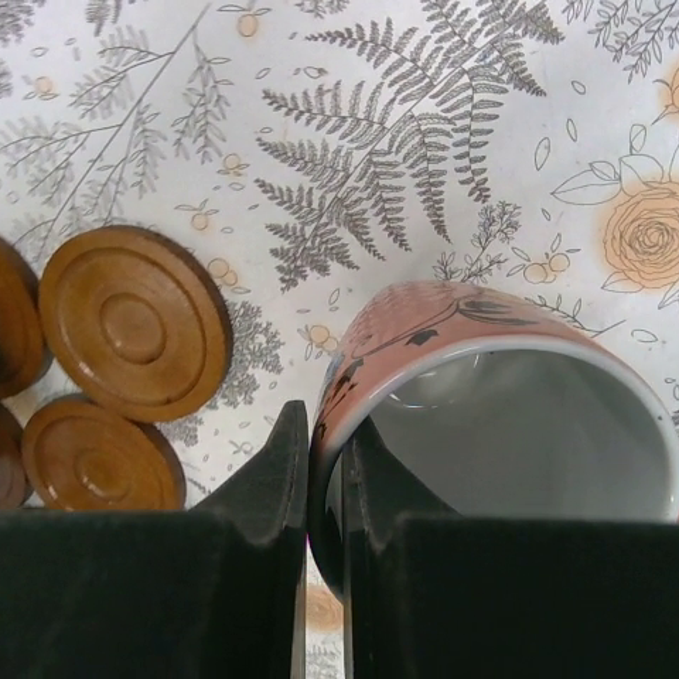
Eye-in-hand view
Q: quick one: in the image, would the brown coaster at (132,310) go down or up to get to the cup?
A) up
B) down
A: B
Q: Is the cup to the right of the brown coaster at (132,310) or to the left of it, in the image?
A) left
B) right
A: B
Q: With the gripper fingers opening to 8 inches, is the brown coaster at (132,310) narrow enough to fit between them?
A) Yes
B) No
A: A
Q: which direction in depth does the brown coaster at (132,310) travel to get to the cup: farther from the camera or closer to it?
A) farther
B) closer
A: B
